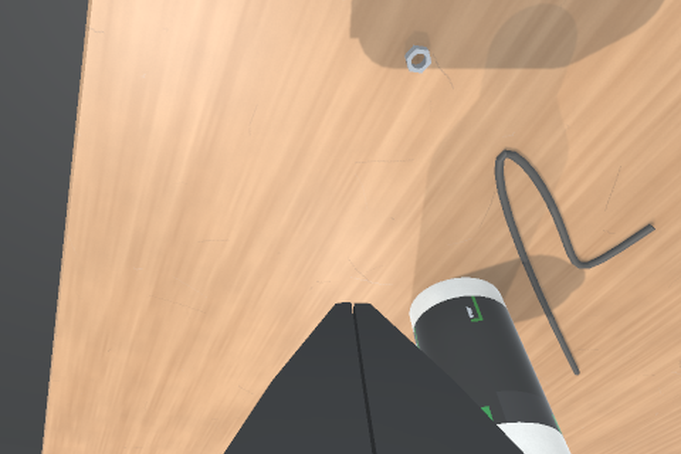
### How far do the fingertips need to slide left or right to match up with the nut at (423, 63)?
right by 4cm

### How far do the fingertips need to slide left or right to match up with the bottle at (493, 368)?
right by 8cm

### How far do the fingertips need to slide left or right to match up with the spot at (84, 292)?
left by 16cm

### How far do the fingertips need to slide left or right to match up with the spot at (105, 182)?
left by 12cm

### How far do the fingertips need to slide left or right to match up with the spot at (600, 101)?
right by 12cm

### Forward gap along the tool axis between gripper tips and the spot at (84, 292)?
approximately 12cm

